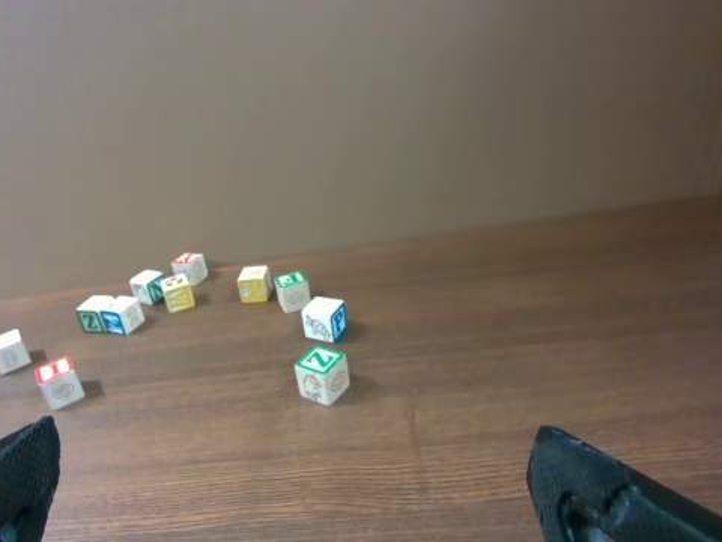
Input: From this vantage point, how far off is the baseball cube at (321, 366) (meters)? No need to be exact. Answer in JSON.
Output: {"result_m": 0.37}
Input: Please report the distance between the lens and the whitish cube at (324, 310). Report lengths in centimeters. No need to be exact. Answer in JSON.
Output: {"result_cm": 44}
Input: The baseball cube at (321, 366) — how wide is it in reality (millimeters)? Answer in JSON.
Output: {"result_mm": 40}
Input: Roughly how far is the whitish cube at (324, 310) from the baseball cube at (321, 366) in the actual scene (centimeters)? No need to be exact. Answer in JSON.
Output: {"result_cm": 8}
